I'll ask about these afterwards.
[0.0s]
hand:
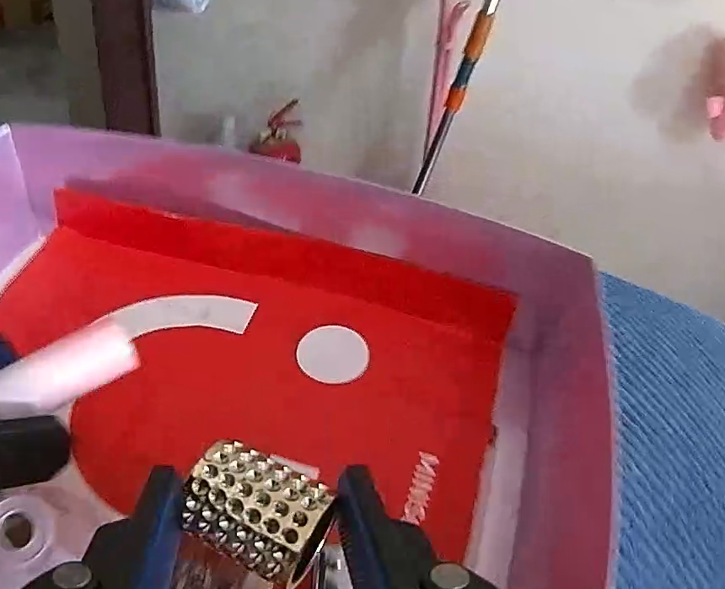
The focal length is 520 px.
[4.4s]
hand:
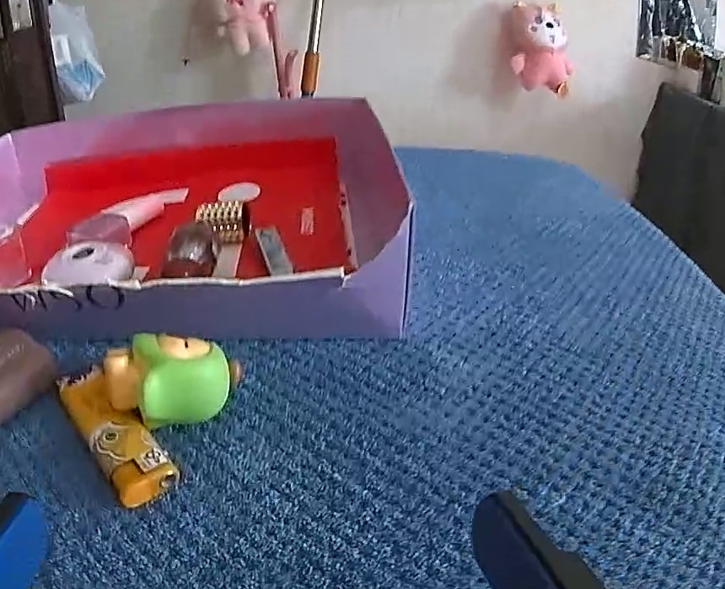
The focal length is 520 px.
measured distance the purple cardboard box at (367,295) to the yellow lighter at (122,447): 12 centimetres
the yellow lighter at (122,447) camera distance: 16 centimetres
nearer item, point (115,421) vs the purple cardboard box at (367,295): point (115,421)
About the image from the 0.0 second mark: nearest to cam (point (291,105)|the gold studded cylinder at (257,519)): the gold studded cylinder at (257,519)
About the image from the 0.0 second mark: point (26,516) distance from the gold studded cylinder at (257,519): 9 centimetres
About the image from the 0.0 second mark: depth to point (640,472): 21 centimetres
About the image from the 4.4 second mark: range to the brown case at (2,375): 18 centimetres
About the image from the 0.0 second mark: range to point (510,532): 18 centimetres
